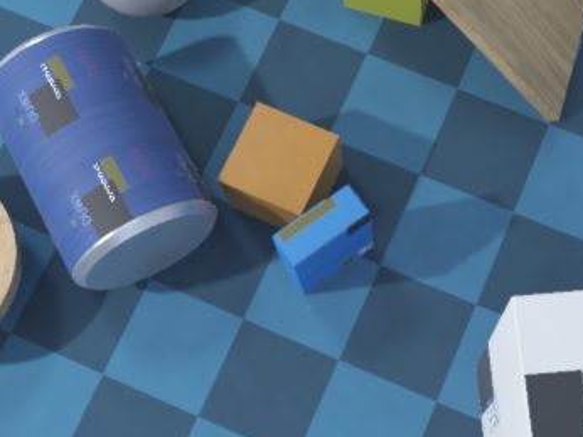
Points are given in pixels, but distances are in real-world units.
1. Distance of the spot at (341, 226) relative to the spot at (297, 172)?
43 mm.
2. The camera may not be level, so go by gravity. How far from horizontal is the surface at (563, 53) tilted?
57°.
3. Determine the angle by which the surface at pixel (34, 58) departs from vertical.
85°.
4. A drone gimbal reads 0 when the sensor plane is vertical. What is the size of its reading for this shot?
73°.
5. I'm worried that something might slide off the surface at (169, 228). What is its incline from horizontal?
89°.
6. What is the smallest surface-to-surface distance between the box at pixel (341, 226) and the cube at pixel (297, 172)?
6 mm.
